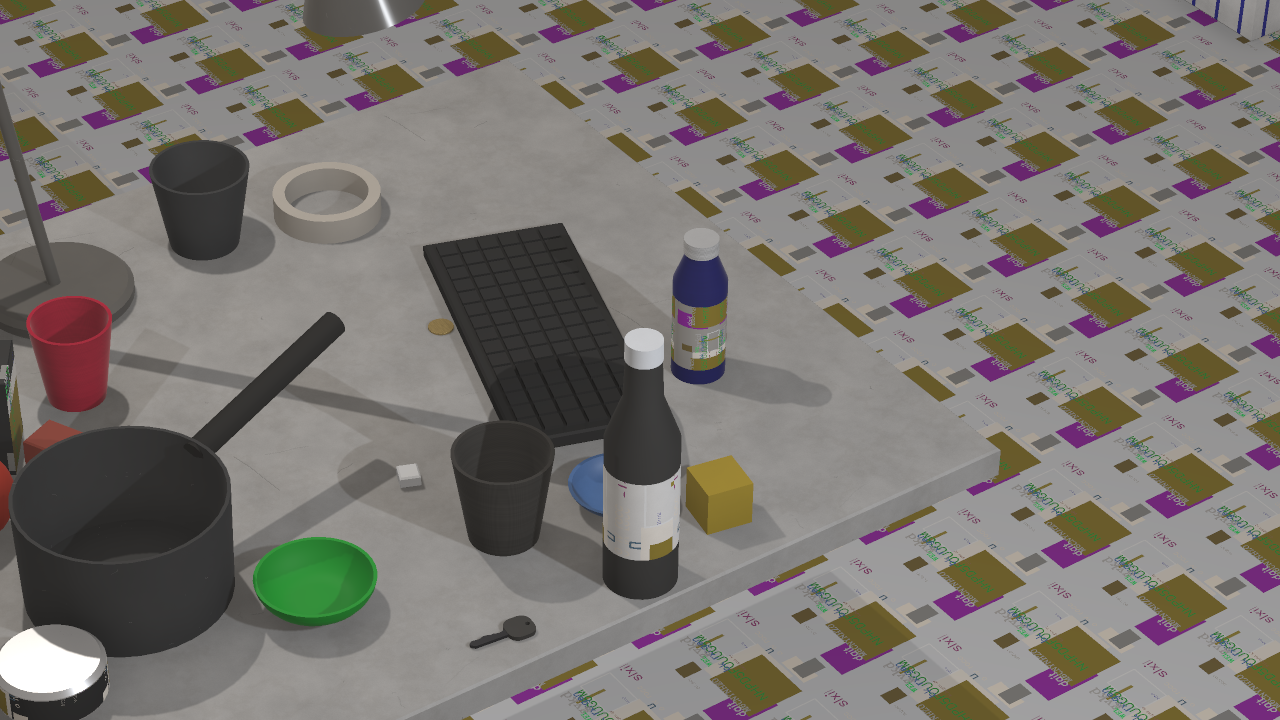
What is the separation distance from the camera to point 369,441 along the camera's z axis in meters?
2.786

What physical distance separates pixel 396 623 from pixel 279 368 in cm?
23.4

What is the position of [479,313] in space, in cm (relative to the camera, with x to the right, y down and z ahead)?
(-13.9, -4.0, 290.5)

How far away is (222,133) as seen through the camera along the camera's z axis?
4.705m

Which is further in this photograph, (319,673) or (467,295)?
(467,295)

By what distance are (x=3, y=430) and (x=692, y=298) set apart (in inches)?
22.71

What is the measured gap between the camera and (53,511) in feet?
8.694

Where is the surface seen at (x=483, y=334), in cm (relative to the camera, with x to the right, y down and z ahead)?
(-13.5, -2.2, 288.1)

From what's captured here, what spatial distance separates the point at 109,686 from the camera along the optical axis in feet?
8.333

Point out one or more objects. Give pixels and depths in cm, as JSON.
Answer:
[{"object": "keyboard", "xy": [534, 329], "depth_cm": 288.7}, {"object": "key", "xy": [510, 630], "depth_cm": 259.2}]

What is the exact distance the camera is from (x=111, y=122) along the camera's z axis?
4.724 m

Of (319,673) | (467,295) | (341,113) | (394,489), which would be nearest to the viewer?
(319,673)

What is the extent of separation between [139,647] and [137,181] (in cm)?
211.7

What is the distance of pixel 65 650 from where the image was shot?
252.0cm

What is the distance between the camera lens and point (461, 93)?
3.224 metres

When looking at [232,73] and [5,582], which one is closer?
[5,582]

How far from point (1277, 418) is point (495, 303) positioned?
159.3 centimetres

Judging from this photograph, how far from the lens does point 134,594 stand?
2.529 metres
